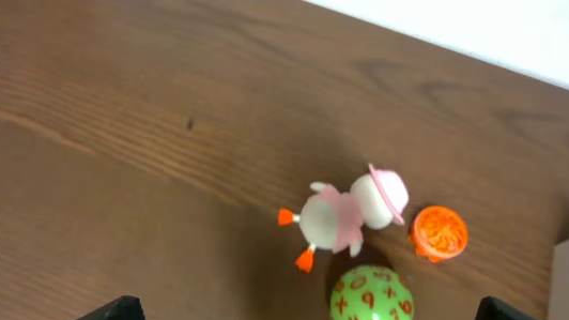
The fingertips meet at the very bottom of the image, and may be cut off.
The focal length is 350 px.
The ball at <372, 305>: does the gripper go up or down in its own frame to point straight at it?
down

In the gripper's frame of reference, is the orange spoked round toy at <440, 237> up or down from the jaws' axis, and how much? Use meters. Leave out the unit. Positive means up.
-0.110

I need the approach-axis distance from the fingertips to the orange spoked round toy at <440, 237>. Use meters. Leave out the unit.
0.207

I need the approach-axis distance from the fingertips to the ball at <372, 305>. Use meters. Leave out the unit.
0.120

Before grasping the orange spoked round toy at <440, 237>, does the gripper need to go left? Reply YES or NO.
NO

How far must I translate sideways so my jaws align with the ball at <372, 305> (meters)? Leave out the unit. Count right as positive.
+0.051

